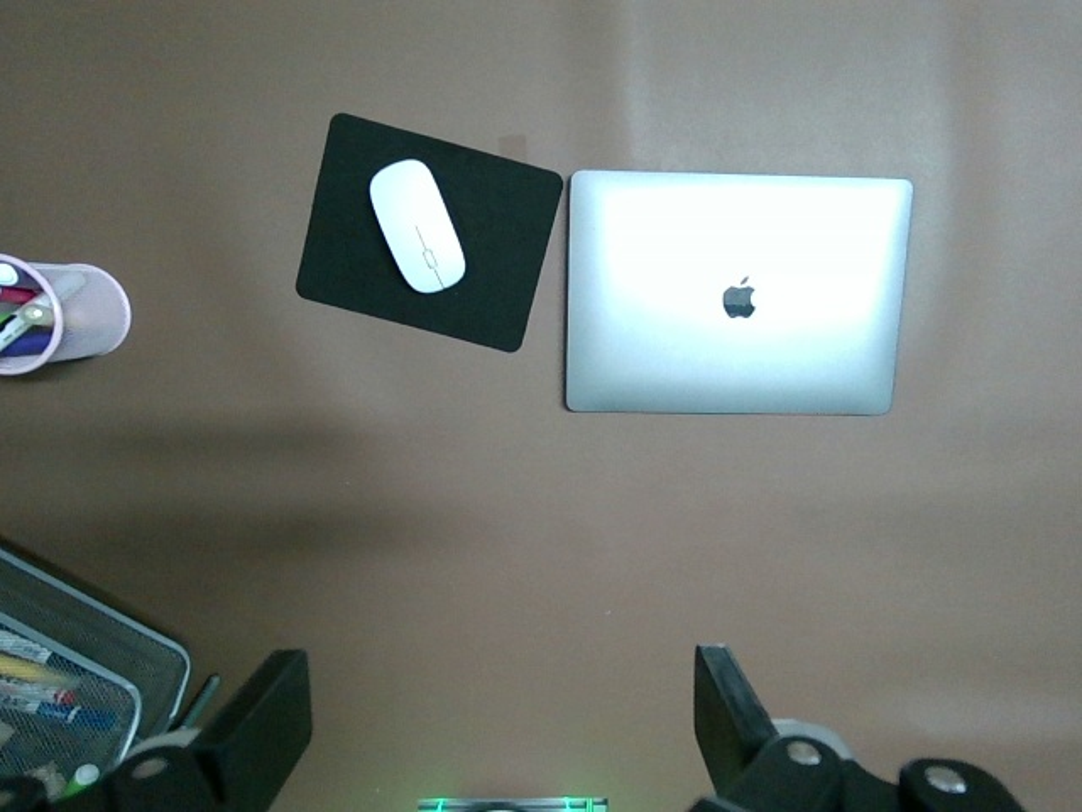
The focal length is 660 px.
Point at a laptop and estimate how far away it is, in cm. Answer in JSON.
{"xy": [731, 295], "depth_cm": 58.8}
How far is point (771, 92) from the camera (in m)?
0.564
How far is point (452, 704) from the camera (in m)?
0.659
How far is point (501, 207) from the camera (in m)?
0.576
